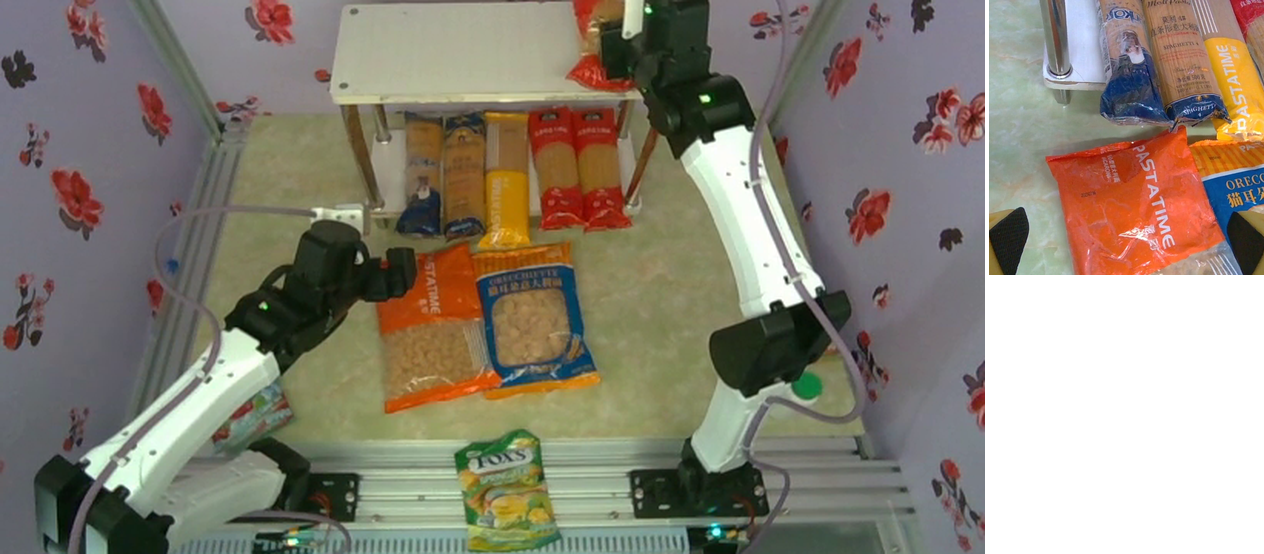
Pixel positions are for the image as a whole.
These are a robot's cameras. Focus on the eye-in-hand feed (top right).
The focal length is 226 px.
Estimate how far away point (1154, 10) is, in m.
0.325
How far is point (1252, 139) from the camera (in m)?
0.276
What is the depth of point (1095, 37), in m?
0.314
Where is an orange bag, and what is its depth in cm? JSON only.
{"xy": [1131, 212], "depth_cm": 23.6}
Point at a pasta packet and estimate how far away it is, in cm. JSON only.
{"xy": [1129, 68], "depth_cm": 25.3}
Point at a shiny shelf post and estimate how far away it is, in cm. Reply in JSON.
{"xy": [1055, 40], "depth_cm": 22.9}
